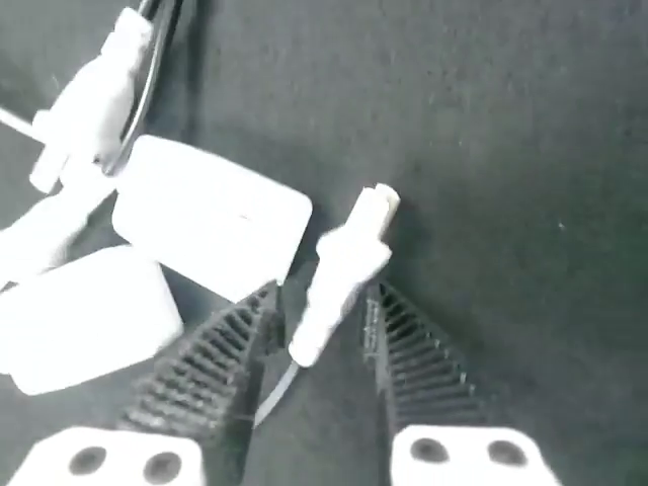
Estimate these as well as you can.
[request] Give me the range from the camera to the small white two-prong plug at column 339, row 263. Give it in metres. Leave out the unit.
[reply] 0.117
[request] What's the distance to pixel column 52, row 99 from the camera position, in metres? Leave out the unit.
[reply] 0.146
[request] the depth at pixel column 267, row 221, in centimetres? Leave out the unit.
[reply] 12.2
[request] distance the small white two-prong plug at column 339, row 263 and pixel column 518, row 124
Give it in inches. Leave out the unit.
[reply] 2.3
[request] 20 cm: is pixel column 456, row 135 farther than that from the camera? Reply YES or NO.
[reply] NO
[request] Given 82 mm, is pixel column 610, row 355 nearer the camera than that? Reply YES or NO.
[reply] NO
